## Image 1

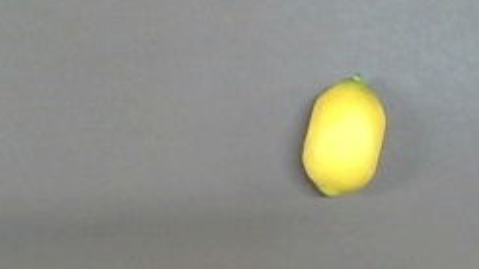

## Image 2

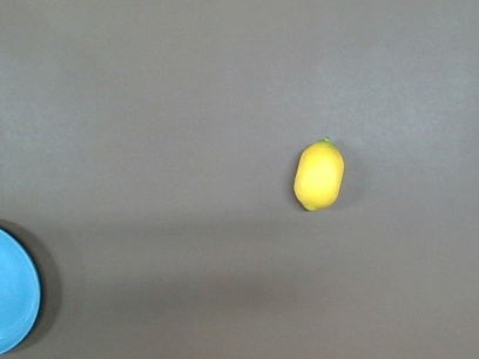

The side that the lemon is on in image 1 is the right.
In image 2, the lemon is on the right.
